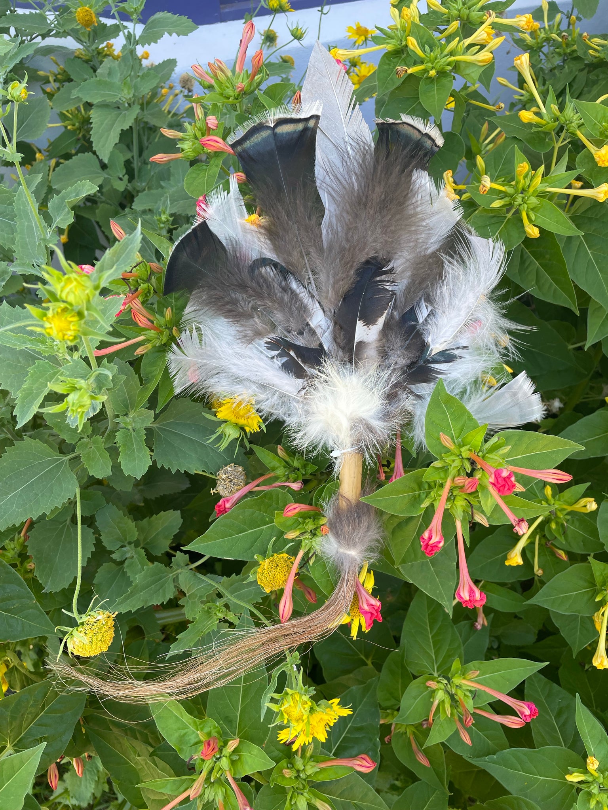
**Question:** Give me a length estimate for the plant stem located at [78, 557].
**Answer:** 7.3cm

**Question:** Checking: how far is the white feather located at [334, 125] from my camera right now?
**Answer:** 40.4cm

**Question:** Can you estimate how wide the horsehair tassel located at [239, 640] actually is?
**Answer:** 2.2cm

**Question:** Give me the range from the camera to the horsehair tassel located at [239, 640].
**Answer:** 41.0cm

